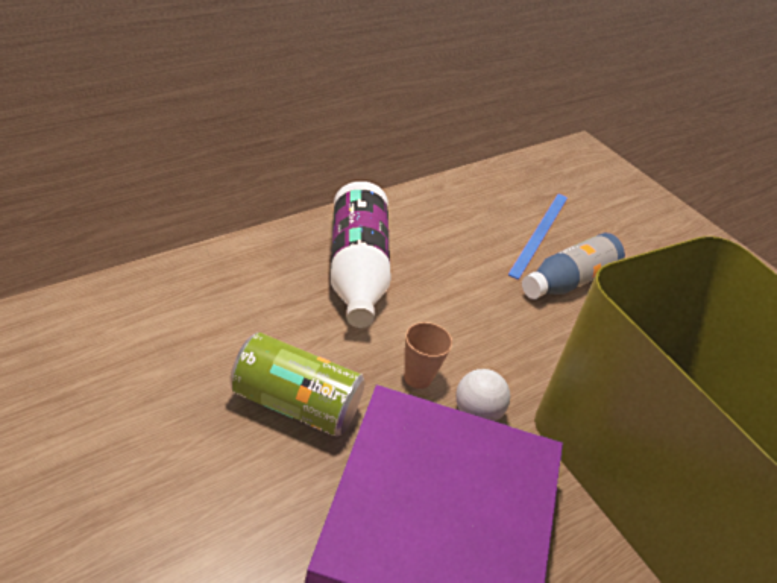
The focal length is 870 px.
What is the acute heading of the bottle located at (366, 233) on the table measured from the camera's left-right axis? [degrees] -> Roughly 89 deg
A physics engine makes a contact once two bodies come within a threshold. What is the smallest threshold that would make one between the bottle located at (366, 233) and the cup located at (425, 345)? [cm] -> Roughly 5.0 centimetres
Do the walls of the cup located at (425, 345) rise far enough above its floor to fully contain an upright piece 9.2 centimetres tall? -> No
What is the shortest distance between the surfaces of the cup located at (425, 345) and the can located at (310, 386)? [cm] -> Roughly 6.0 centimetres
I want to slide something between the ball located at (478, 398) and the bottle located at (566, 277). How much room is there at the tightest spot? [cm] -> Roughly 17.2 centimetres
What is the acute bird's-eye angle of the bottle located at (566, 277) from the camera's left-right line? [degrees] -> Roughly 39 deg
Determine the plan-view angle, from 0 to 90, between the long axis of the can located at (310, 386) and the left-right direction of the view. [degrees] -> Roughly 21 deg
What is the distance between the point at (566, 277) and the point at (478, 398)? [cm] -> Roughly 25.9 centimetres
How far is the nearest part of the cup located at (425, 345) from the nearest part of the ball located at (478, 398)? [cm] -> Roughly 2.6 centimetres
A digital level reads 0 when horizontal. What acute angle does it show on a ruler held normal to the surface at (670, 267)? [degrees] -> Roughly 0 deg
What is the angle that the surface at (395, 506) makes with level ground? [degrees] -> Roughly 0 deg
